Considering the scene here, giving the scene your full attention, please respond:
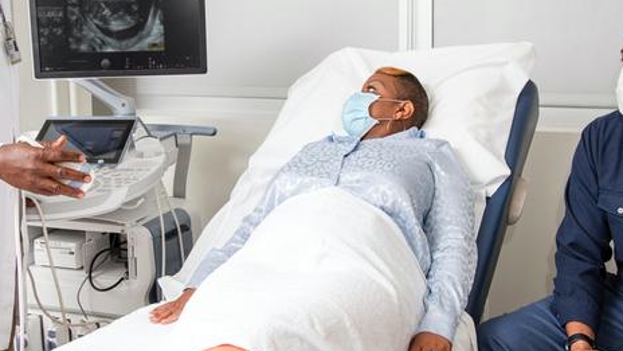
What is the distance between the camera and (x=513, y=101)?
1966 millimetres

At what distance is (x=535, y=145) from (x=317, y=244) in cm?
116

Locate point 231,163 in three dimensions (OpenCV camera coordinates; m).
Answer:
(-0.29, -0.04, 2.78)

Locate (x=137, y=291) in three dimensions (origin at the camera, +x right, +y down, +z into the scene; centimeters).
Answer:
(-45, 30, 200)

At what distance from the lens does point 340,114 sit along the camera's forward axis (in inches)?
80.8

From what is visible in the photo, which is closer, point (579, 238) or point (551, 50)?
point (579, 238)

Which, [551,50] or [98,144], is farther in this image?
[551,50]

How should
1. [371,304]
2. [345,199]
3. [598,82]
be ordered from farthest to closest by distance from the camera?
[598,82], [345,199], [371,304]

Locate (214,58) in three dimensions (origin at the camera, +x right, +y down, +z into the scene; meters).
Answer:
(-0.37, -0.44, 2.90)

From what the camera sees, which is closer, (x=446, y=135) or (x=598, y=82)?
(x=446, y=135)

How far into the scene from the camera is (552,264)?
1.91 metres

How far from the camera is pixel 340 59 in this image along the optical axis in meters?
2.20

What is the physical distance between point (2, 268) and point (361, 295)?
0.78 m

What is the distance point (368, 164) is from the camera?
1741 mm

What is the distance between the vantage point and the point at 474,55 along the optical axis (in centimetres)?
207

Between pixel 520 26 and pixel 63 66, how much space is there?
1.37m

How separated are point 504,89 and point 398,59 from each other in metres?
0.32

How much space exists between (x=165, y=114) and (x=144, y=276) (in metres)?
1.02

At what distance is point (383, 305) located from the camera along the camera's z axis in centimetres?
132

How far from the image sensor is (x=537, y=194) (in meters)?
2.35

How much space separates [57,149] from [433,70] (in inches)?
44.0

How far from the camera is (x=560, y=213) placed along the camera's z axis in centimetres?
210

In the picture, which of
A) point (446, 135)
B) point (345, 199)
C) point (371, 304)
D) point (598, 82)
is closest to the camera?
point (371, 304)
